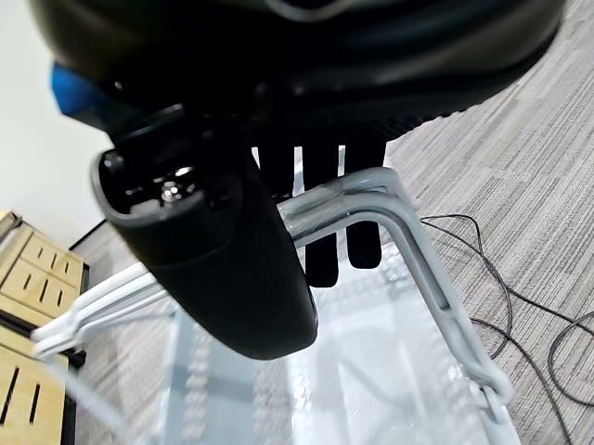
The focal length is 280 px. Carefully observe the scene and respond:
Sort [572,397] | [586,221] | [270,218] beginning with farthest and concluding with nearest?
[586,221] > [572,397] > [270,218]

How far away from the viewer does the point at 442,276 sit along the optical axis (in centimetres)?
9.5

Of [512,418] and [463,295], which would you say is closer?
[512,418]

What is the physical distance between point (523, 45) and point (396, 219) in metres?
0.05

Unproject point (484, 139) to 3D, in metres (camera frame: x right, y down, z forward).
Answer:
(0.676, -0.329, 1.002)

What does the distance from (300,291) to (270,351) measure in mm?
22

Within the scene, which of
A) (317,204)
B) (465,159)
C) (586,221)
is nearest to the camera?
(317,204)

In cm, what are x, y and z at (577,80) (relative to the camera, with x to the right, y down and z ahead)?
(97.5, -52.3, 94.7)

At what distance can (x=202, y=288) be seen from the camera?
6.2cm

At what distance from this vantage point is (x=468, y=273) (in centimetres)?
71.8

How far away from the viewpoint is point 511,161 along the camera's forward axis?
0.87 meters

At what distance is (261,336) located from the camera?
7.6cm

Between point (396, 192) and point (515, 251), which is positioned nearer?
point (396, 192)

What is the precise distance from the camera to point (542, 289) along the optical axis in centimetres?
60.6

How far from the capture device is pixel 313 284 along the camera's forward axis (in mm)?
132

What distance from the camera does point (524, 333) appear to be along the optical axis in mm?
571

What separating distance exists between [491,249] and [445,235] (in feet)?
0.41

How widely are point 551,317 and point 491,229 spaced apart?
26.9 centimetres

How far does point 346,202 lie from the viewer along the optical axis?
83mm

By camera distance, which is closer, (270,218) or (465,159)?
(270,218)

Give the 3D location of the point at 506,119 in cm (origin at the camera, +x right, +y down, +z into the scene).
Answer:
(76.2, -40.7, 101.4)

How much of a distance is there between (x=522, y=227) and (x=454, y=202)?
0.20 meters

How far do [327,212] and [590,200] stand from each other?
0.92m
